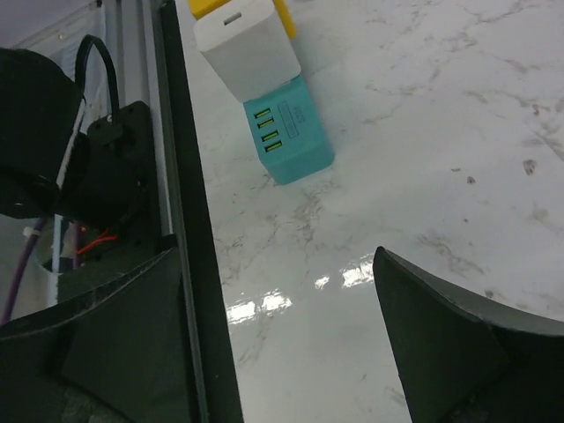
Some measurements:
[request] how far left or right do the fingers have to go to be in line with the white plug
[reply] Left 2.1 centimetres.
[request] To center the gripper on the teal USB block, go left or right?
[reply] Right.
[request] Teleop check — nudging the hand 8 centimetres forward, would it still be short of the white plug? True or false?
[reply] True.
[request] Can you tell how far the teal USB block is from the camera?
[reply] ~23.4 centimetres.
